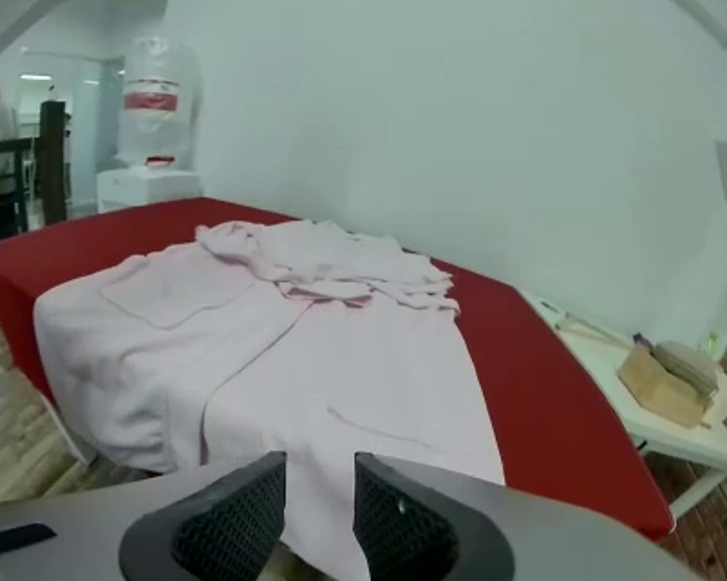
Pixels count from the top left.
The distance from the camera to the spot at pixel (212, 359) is 8.5 in.
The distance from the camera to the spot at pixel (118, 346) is 7.6 in.
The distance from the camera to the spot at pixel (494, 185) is 31.9 in.
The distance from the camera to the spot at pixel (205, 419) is 7.0 in.
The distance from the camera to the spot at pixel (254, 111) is 33.0 in.
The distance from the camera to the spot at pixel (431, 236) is 35.1 in.
